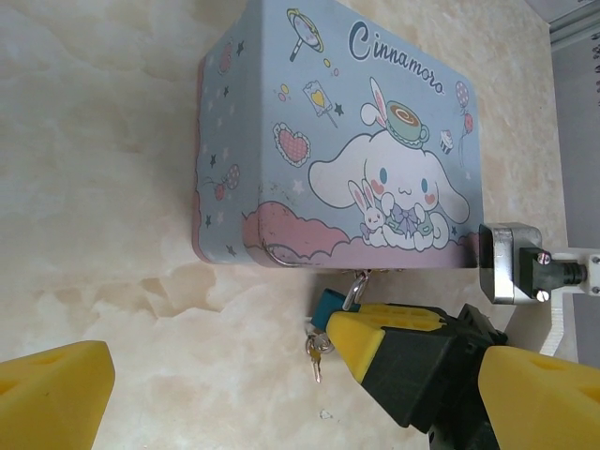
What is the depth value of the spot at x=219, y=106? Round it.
Roughly 18 cm.
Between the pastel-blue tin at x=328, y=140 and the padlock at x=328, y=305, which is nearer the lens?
Closer: the pastel-blue tin
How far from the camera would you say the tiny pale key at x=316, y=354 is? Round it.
About 24 cm from the camera.
